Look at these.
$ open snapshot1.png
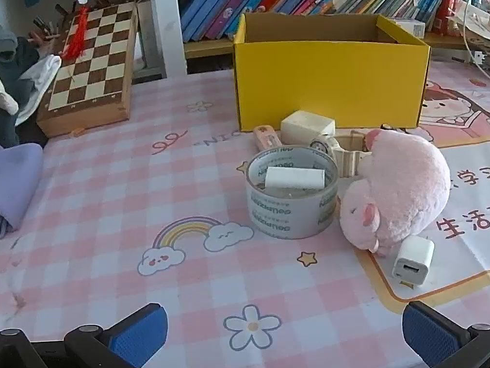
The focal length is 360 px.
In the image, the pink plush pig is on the right.
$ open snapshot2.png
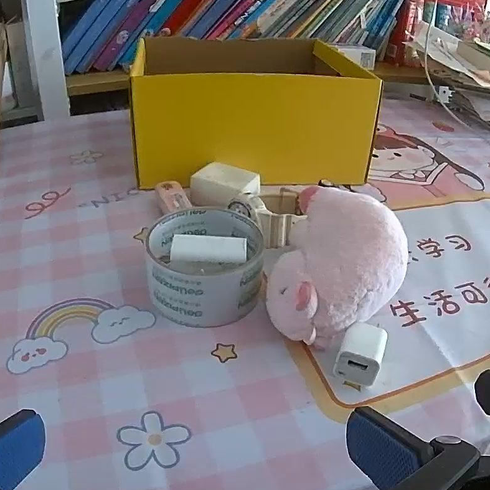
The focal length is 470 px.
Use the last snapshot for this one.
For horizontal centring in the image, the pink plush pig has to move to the left.
